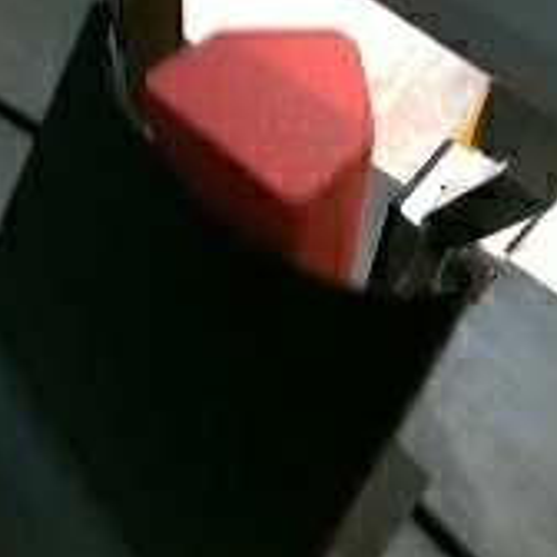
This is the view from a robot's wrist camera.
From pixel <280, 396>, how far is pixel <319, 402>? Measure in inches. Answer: I get 0.3 inches.
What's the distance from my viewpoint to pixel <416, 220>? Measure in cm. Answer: About 10.7 centimeters from the camera.
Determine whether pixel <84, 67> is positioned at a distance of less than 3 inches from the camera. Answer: No.
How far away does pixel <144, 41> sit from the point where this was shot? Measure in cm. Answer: Maybe 14.2 centimeters.
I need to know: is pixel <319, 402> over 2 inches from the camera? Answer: Yes.
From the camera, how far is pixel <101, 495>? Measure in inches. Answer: Its depth is about 4.6 inches.
